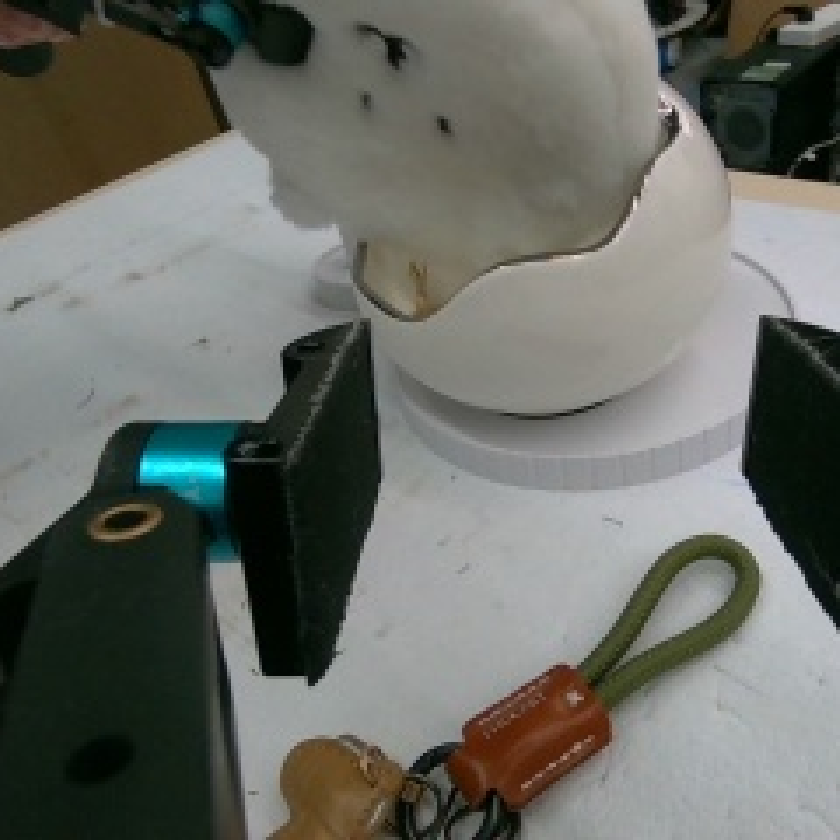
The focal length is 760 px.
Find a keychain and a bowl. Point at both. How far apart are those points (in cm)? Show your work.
Keychain: pixel (586, 684), depth ≈ 19.4 cm
Bowl: pixel (586, 299), depth ≈ 21.9 cm
Difference in the image plane ≈ 10.2 cm
Depth difference = 21.9 − 19.4 = 2.5 cm
Straight-line distance = √(difference in the image plane² + depth difference²) = √(10.2² + 2.5²) = 10.5 cm
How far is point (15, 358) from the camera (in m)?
0.413
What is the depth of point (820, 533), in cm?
9.3
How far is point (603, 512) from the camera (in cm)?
25.6
